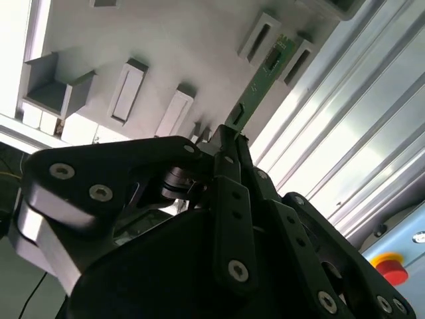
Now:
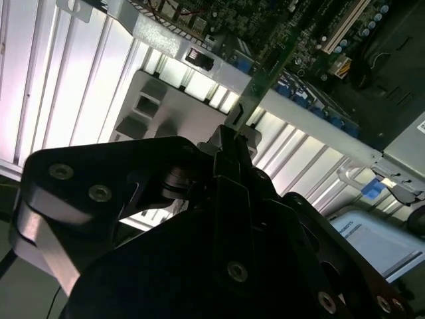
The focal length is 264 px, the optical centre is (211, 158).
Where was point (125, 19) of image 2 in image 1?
out of view
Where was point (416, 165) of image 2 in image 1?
out of view
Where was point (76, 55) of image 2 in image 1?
out of view
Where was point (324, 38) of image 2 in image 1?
out of view
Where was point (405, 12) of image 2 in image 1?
out of view
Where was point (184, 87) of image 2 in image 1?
out of view
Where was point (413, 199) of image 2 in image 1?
out of view
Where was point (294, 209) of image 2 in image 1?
on the gripper
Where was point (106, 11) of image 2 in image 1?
out of view
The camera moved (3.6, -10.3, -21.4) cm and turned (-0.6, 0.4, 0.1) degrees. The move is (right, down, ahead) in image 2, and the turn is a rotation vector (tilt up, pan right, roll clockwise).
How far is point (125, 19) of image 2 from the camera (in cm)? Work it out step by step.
Match in image 1: out of view, so can't triangulate
Depth by eye ≈ 18.3 cm
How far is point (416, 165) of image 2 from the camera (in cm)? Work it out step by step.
Match in image 1: out of view, so can't triangulate
Depth by eye ≈ 23.1 cm
